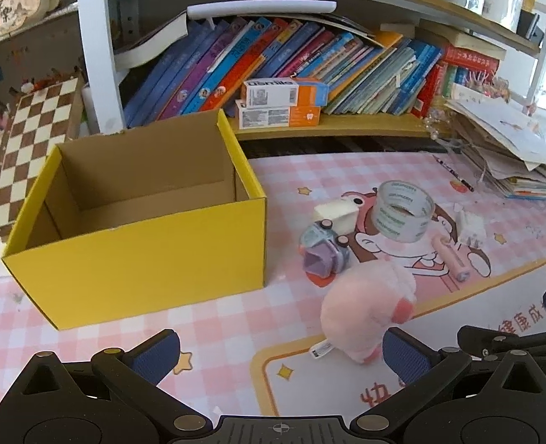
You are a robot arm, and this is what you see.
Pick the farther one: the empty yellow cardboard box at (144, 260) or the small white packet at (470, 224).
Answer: small white packet
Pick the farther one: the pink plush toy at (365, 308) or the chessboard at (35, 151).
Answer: chessboard
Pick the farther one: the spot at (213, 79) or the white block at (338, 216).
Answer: spot at (213, 79)
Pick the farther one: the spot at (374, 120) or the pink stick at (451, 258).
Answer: spot at (374, 120)
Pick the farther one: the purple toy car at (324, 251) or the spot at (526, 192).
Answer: spot at (526, 192)
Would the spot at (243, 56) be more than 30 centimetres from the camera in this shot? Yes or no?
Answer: yes
